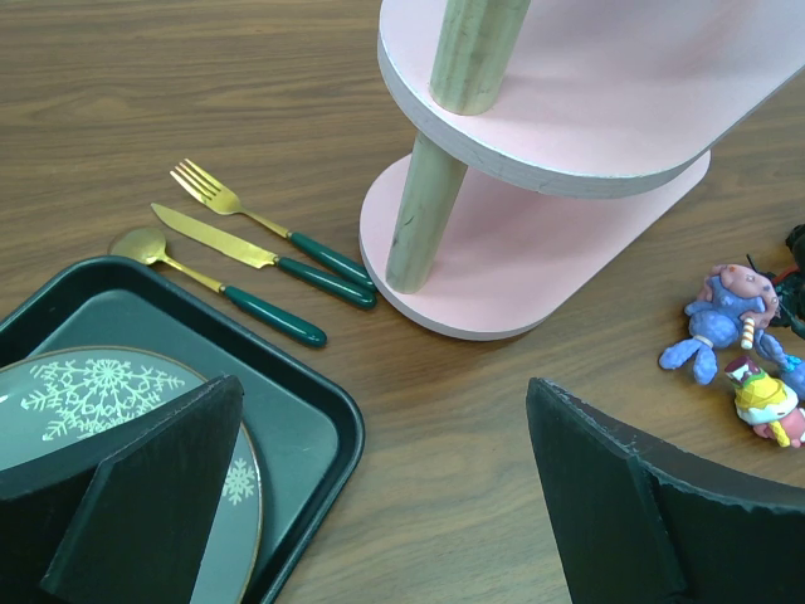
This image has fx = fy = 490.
is the black tray seen at <113, 301> more right than the gripper fingers
Reply YES or NO.
NO

fingertips to the black tray seen at <113, 301>, forward component along the tool axis only in meters? Leave out the unit.
0.155

sideways move needed to align with the snowflake plate seen at <63, 397> in meters?
0.207 to the left

By how much should the gripper move forward to bring its tips level with the snowflake plate seen at <63, 397> in meters? Leave out the unit.
0.080

